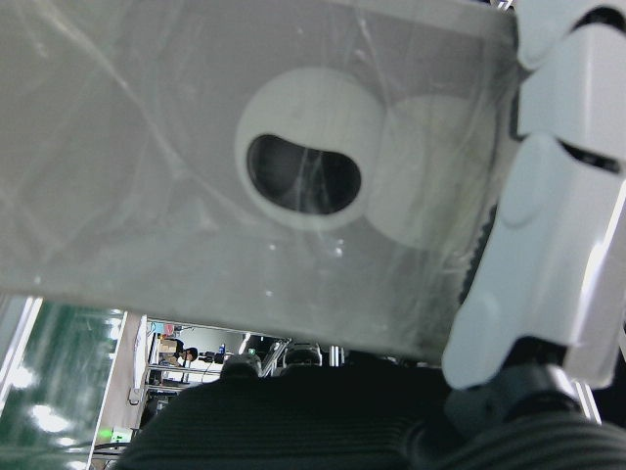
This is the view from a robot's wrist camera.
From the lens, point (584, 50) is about 10.8 centimeters away.
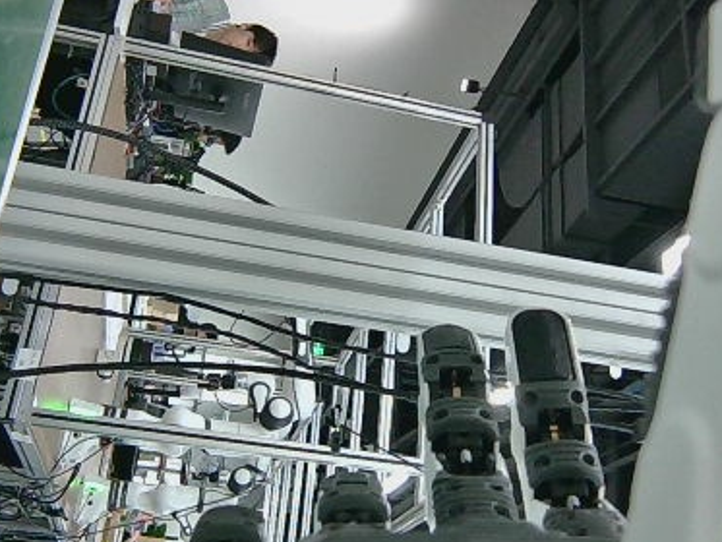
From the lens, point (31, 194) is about 52.4 centimeters away.
